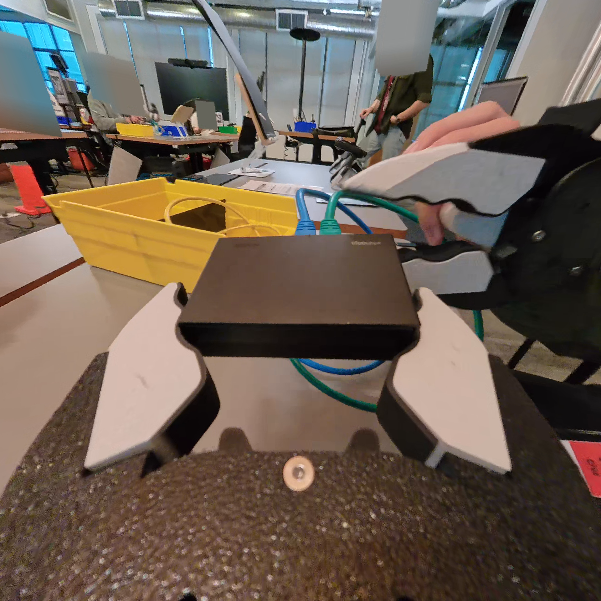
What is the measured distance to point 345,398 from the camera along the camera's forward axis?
0.222 metres

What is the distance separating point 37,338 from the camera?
0.877ft

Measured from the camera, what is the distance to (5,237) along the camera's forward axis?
202.1cm

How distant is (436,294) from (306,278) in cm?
9.7

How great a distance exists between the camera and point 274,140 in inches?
43.41

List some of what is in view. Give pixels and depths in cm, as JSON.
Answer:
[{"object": "blue plug", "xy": [305, 226], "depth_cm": 14.6}, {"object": "black switch", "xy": [299, 269], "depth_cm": 10.3}, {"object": "green plug", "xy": [330, 226], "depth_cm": 14.1}, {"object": "grey table", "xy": [65, 325], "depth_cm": 28.6}, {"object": "yellow bin", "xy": [130, 234], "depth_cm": 31.9}, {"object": "person", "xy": [400, 114], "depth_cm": 257.2}]

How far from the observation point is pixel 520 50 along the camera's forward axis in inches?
106.96

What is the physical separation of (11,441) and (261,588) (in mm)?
260

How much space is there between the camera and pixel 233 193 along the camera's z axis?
18.20 inches

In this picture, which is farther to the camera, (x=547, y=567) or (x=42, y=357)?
(x=42, y=357)

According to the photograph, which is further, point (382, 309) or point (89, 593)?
point (382, 309)

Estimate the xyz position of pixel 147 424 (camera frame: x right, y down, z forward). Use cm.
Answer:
(-3.7, 3.0, 6.1)

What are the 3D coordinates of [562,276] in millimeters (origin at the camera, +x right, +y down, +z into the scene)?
(156, -14, 150)

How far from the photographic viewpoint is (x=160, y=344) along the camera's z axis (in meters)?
0.083

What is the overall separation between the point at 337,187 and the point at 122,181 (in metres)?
2.908

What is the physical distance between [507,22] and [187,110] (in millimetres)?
4480

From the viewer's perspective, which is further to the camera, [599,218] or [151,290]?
[151,290]

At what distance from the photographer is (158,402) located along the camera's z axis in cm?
6.6
